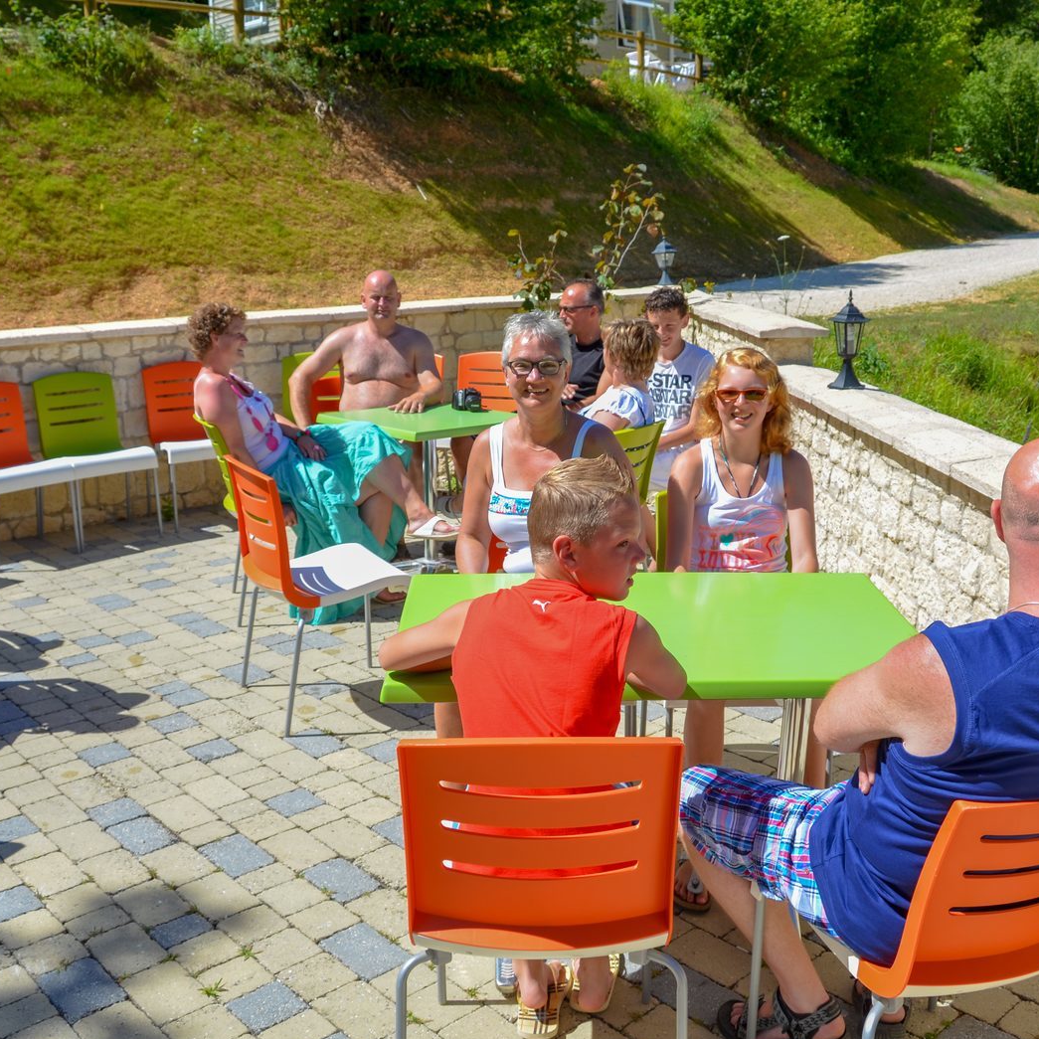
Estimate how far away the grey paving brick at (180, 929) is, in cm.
332.6
